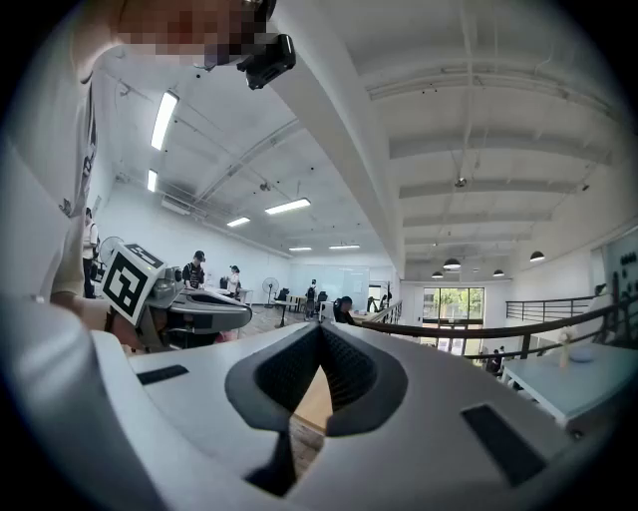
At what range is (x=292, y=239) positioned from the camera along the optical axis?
24.534 feet

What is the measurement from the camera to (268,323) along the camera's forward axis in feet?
14.18

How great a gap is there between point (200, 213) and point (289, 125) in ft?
15.47

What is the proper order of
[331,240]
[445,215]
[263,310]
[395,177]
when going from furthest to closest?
[331,240]
[263,310]
[445,215]
[395,177]

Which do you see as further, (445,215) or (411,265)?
(411,265)

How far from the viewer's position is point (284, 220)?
6095mm

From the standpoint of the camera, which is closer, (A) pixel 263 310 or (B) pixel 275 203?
(B) pixel 275 203

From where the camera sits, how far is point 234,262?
6.07 metres

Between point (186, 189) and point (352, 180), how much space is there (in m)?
5.44

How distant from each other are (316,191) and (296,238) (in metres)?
3.71

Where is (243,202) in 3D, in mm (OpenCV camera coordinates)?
(-2732, -1775, 4895)

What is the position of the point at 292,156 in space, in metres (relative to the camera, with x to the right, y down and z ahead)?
(-0.582, -2.000, 2.818)

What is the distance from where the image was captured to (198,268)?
2.39 meters

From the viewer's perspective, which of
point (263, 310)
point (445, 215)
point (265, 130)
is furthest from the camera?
point (263, 310)

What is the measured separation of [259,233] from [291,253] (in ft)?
5.98

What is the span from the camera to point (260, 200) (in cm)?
471.6

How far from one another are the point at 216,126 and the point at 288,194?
102.49 inches

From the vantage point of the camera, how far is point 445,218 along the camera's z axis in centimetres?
379.0

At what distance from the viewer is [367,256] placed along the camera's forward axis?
21.200 ft

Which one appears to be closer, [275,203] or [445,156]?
[445,156]

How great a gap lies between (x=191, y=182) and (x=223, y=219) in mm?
2125

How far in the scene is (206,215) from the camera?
4547 millimetres

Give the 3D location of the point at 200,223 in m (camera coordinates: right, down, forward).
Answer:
(-4.704, -1.135, 4.974)
